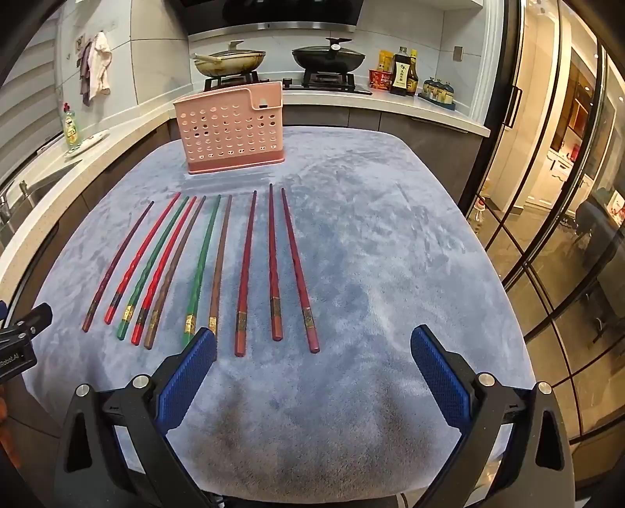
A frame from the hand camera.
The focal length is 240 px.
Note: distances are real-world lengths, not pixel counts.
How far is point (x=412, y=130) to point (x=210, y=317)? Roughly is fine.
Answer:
95 centimeters
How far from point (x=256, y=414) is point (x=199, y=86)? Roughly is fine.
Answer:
156 centimeters
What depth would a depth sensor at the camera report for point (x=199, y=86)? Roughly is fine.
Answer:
101 centimeters
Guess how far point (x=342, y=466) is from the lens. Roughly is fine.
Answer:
12 centimeters
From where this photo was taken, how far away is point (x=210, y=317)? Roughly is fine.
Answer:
20 centimeters
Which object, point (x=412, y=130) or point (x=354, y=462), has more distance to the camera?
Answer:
point (x=412, y=130)
